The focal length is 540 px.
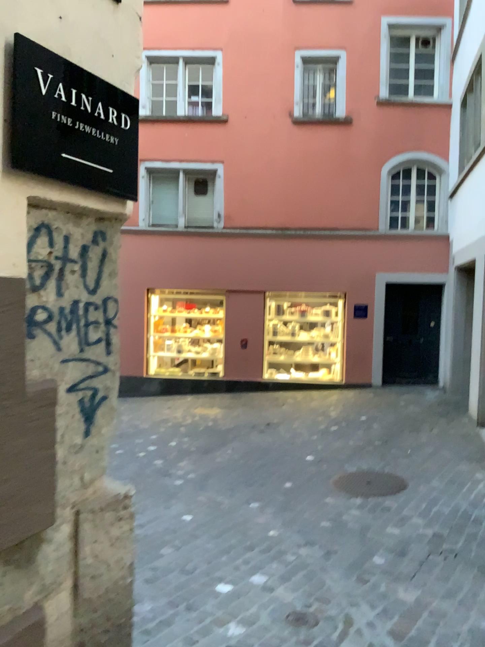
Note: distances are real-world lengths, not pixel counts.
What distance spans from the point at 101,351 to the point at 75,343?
5.9 inches

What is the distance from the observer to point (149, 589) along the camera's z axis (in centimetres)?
315

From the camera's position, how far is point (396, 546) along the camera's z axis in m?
3.86

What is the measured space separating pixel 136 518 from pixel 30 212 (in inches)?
130

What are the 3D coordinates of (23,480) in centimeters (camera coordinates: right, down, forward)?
(-72, 54, 177)

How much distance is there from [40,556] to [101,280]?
3.31 ft

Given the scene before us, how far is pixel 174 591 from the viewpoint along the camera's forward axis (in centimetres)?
312

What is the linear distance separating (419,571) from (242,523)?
4.57ft

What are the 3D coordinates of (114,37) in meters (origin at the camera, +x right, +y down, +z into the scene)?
(-0.48, -1.05, 2.03)

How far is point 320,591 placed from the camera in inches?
126

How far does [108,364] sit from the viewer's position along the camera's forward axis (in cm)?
218

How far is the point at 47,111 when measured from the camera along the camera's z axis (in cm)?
171

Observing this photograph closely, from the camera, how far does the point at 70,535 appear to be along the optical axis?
2.00 m

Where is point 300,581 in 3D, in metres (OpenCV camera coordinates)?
(0.36, 1.63, 3.32)

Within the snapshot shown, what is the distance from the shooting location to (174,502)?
15.7ft

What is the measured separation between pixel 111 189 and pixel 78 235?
21 cm

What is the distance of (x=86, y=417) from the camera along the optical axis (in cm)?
208
